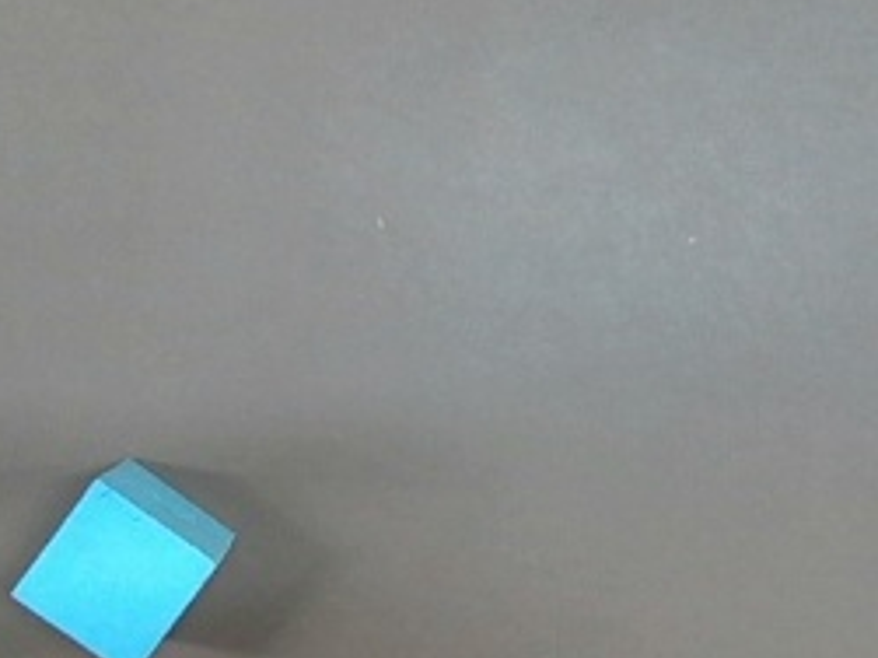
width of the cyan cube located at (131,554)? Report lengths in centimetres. 5.9
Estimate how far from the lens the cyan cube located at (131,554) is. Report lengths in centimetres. 53.6
